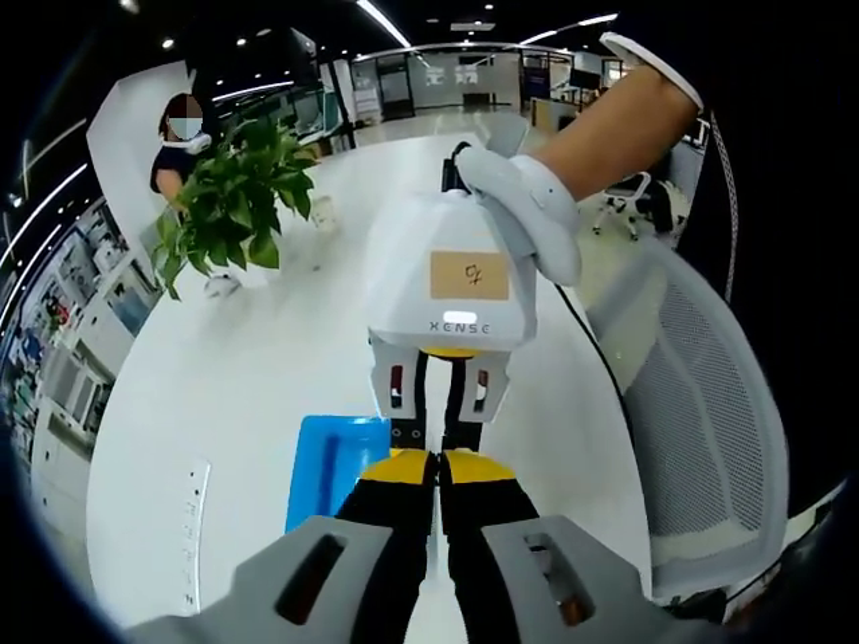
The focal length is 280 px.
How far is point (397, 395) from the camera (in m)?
0.162
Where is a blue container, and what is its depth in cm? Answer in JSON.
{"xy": [338, 446], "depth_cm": 30.1}
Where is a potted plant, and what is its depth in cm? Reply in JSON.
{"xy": [243, 175], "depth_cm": 33.7}
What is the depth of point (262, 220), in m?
0.404
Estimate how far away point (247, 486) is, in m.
0.265
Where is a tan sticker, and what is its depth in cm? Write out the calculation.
Pixel: (461, 275)
Edges: (430, 274), (507, 276)
Apparent size = √((507 - 430)² + (276 - 274)²) = 77 px
Real size ≈ 2.5 cm
Distance = focal length · real size / apparent size = 280 · 2.5 / 77 = 9.1 cm
